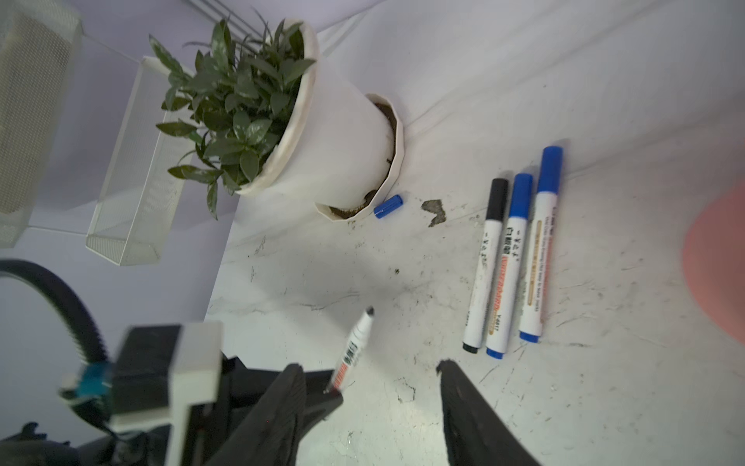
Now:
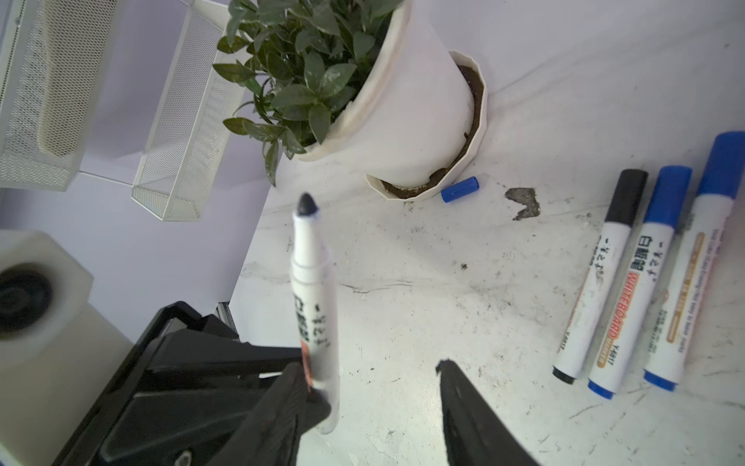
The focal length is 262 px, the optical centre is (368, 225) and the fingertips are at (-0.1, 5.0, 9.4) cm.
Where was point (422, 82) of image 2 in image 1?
[338, 124]
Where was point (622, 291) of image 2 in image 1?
[499, 271]
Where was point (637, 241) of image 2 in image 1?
[505, 232]
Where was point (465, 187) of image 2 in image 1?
[392, 204]
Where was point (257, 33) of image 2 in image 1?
[195, 96]
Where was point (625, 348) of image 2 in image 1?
[505, 316]
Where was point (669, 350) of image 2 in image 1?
[530, 311]
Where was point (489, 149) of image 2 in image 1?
[408, 170]
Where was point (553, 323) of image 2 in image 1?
[462, 307]
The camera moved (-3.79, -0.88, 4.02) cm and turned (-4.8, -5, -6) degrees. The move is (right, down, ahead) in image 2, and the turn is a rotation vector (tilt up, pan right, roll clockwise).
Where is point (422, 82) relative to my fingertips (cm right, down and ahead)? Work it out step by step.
Match in image 1: (338, 124)
Lens distortion: small
Corrected for the turn = (338, 124) rotated by (4.8, 5, 6) degrees = (372, 97)
Disparity in x = 372 - 422 = -50 px
Pixels from centre = 372 - 368 = 4 px
Depth = (focal length × move right - pixels from centre × move ahead) / disparity = (262 × (-3.79) - 4 × 4.02) / (-50) = (-992.98 - 16.08) / (-50) = -1009.06 / (-50) = 20.2 cm
Right of the camera ≈ 4.2 cm
Down from the camera ≈ -10.3 cm
From the fingertips = (right, down, depth) - fingertips = (4.2, -10.3, 20.2) - (-0.1, 5.0, 9.4) = (4.3, -15.3, 10.8) cm
If I closed now, would that point be between the fingertips? no
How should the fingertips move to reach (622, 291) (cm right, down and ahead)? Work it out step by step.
Match in image 1: (499, 271)
Lens distortion: small
Corrected for the turn = (499, 271) rotated by (4.8, 5, 6) degrees = (522, 265)
Disparity in x = 522 - 622 = -100 px
Pixels from centre = 522 - 368 = 154 px
Depth = (focal length × move right - pixels from centre × move ahead) / disparity = (262 × (-3.79) - 154 × 4.02) / (-100) = (-992.98 - 619.08) / (-100) = -1612.06 / (-100) = 16.1 cm
Right of the camera ≈ 15.7 cm
Down from the camera ≈ 3.8 cm
From the fingertips = (right, down, depth) - fingertips = (15.7, 3.8, 16.1) - (-0.1, 5.0, 9.4) = (15.8, -1.2, 6.7) cm
If I closed now, would that point be between the fingertips? no
